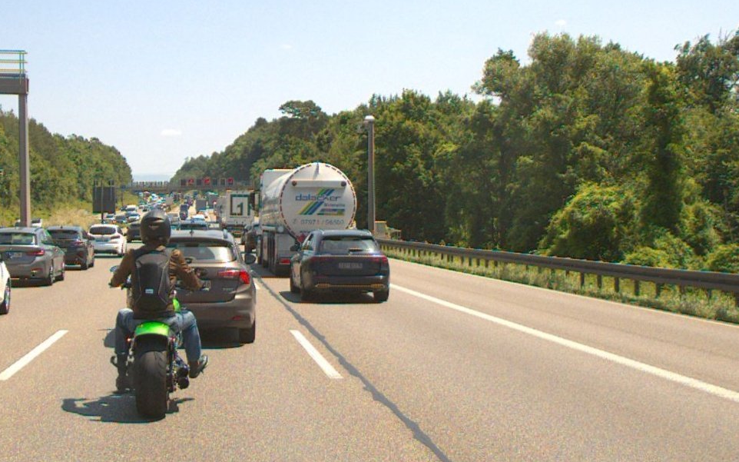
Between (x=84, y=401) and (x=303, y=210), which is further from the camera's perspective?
(x=303, y=210)

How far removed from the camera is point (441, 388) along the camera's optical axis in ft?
40.7

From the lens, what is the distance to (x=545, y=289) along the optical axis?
31523mm

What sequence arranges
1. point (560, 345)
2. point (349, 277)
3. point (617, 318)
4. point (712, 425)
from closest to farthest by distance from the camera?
point (712, 425)
point (560, 345)
point (617, 318)
point (349, 277)

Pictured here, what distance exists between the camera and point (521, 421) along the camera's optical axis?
33.8 feet

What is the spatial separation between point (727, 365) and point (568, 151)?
5534 centimetres

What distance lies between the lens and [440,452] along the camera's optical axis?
28.9 feet

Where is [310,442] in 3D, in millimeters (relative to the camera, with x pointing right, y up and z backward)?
(-437, -1489, -9170)

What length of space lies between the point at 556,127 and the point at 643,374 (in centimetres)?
5695

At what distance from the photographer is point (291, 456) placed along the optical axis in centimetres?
860

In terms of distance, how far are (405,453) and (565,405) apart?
3000 millimetres

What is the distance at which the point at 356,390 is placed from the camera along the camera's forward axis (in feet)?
39.5

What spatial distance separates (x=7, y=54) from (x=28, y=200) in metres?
6.21

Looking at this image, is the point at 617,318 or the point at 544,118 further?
the point at 544,118

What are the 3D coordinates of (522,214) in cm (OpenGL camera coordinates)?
(849, 90, -7052)

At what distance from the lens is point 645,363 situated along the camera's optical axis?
49.4ft

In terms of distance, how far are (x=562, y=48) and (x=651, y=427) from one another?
225ft

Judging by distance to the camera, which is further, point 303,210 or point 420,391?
point 303,210

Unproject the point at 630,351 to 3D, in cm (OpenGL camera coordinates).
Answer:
(332, -147, -1633)

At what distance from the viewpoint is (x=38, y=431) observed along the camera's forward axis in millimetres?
9189

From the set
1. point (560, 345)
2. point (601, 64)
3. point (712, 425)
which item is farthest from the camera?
point (601, 64)

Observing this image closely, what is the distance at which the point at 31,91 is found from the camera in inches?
2119

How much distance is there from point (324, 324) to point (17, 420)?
10.6 m
